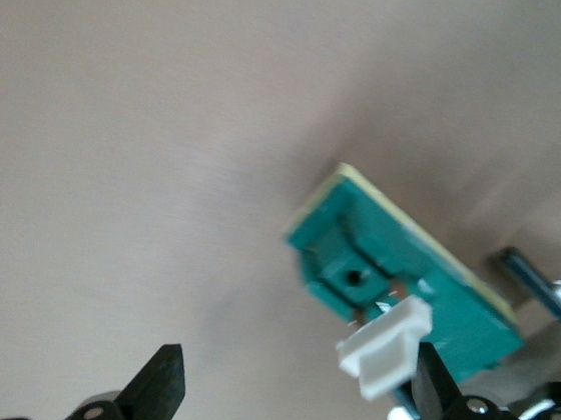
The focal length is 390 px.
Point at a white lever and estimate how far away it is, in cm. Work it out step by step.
Location: (386, 356)
Edge pixels: (356, 378), (430, 306)
Size in the image = √((430 - 356)² + (378 - 306)²) = 103 px
Physical size ≈ 4.0 cm
Depth = focal length × physical size / size in the image = 390 × 4.0 / 103 = 15.1 cm
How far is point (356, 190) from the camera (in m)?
0.17
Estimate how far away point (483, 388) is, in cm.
23.1
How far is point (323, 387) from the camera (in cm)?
24.6
